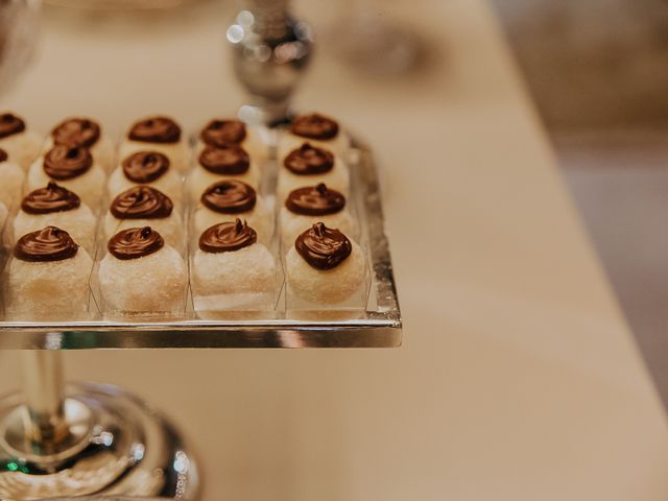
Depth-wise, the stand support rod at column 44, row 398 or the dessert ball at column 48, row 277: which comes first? dessert ball
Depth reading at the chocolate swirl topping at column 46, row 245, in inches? 19.6
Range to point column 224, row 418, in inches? 24.3
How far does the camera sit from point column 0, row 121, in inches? 22.7
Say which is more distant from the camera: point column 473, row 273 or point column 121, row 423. point column 473, row 273
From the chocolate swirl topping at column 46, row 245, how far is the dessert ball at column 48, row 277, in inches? 0.6
